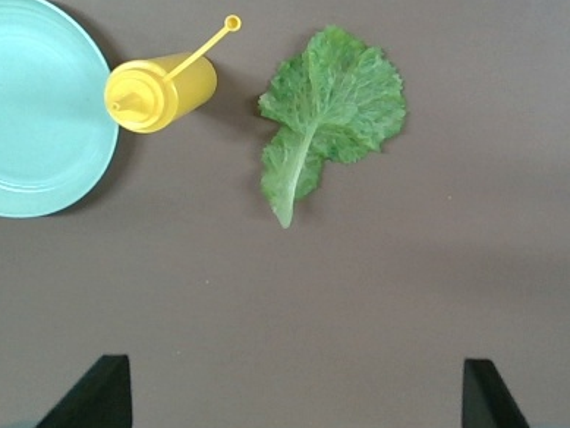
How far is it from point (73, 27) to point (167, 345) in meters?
0.31

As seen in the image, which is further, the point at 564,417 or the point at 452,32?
the point at 564,417

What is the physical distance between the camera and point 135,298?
1.892 ft

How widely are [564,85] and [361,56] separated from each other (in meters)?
0.18

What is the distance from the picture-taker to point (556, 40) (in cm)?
45.9

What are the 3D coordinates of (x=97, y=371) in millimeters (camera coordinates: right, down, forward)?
(-45, 38, 146)

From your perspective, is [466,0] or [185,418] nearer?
[466,0]

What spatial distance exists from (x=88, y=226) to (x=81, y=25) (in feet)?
0.61

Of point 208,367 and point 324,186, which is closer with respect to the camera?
point 324,186

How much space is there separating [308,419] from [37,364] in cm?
28.1

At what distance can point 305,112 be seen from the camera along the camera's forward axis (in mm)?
481

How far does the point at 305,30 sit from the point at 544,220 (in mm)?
280

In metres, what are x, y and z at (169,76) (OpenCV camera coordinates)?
(-0.073, -0.088, 0.363)

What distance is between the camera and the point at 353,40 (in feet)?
1.54

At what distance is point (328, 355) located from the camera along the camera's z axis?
1.887ft

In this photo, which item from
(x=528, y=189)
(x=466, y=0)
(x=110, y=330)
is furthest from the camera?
(x=110, y=330)

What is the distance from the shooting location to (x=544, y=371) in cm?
55.7

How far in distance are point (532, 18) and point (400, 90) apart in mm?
128

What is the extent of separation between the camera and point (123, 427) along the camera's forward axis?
158 mm

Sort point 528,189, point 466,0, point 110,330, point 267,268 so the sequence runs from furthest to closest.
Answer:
point 110,330 > point 267,268 > point 528,189 > point 466,0

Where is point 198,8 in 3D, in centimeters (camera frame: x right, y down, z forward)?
(-7.4, -17.7, 48.3)

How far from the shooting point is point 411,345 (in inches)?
22.14

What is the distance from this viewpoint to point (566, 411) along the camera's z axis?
0.57m
